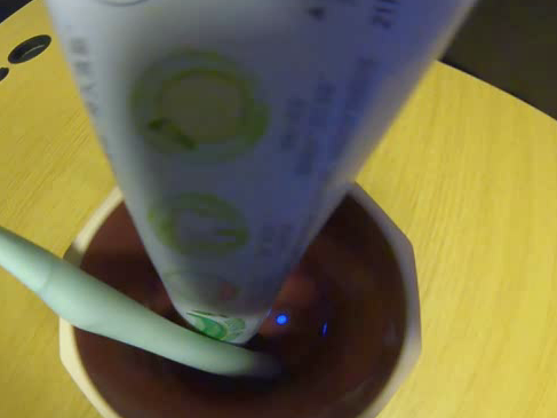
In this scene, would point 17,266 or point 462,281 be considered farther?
point 462,281

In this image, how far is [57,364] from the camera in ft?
0.57

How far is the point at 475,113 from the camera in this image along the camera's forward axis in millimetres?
292

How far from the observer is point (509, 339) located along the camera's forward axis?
0.657 feet

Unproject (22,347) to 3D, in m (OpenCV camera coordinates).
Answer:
(-0.160, 0.099, 0.175)

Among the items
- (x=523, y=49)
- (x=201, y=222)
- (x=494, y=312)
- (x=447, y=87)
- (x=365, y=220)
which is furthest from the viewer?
(x=447, y=87)

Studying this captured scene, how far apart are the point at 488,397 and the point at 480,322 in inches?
2.34

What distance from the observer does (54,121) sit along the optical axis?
259 millimetres

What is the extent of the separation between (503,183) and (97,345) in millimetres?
298

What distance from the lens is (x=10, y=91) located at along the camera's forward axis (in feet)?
0.91

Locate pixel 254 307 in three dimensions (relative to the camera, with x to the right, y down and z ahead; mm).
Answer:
(-6, 29, 93)

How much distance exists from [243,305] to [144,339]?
2.7cm

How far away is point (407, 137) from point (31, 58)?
38.5 cm

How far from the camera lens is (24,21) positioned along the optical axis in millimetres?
343

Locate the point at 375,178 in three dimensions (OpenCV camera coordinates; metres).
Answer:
(0.069, -0.025, 0.251)

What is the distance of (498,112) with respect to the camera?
296mm

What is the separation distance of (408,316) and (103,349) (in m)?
0.08

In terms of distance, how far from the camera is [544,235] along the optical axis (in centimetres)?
23.9

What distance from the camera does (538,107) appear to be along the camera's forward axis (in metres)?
0.30

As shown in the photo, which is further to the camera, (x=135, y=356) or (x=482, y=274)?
(x=482, y=274)

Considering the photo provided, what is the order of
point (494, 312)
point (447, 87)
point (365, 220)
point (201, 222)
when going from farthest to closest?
point (447, 87)
point (494, 312)
point (365, 220)
point (201, 222)

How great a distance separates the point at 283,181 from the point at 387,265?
47 millimetres

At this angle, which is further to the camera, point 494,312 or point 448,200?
point 448,200
